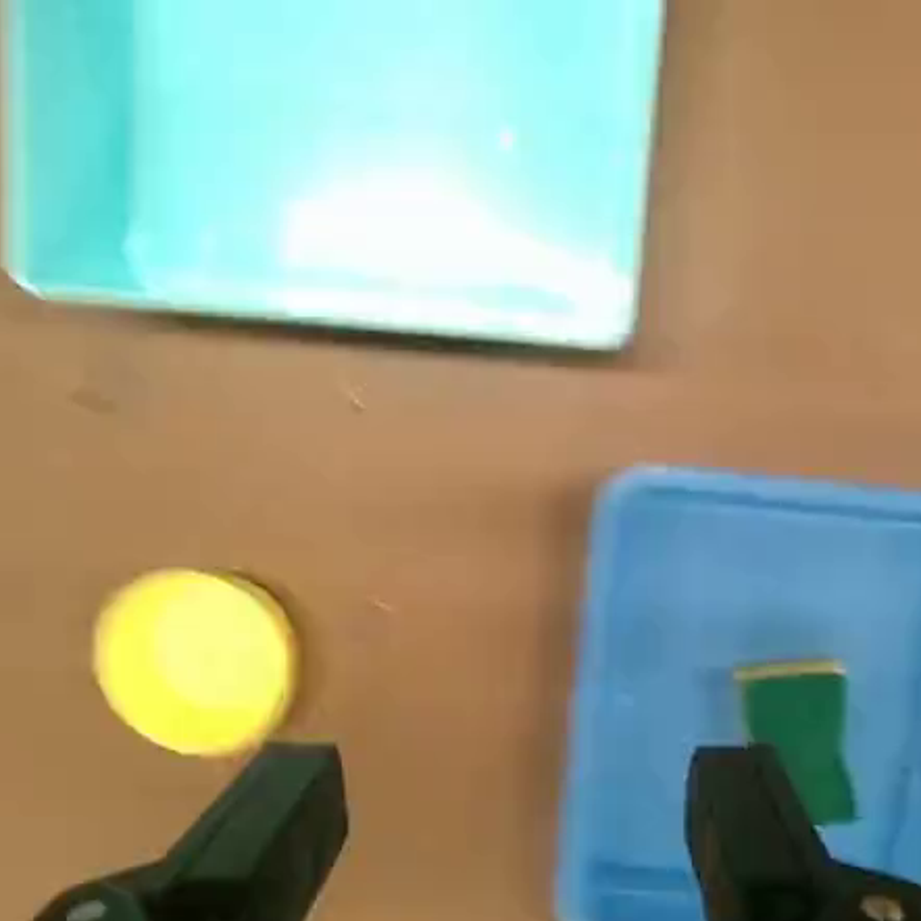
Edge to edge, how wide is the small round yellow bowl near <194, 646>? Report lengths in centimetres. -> Around 12.5 centimetres, I'd say.
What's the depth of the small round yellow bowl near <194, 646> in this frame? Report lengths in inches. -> Approximately 21.0 inches.
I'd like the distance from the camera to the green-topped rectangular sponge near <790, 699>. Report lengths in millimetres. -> The depth is 525 millimetres.
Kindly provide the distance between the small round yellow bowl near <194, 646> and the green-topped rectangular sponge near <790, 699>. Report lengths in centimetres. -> About 39.4 centimetres.
